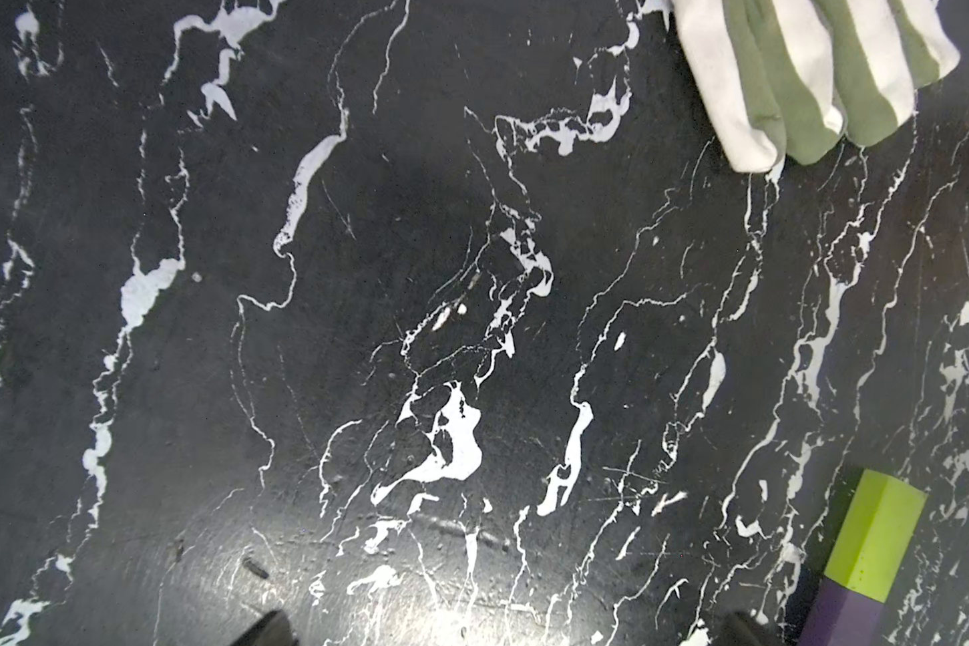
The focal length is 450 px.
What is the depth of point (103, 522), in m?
0.17
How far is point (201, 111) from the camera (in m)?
0.16
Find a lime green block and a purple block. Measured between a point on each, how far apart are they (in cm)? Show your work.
Lime green block: at (881, 520), depth ≈ 23.6 cm
Purple block: at (837, 636), depth ≈ 23.6 cm
Offset across the image ≈ 6.2 cm
Depth offset = 23.6 - 23.6 = 0.0 cm
Straight-line distance = √(offset across the image² + depth offset²) = √(6.2² + 0.0²) = 6.2 cm
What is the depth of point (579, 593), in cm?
21.5
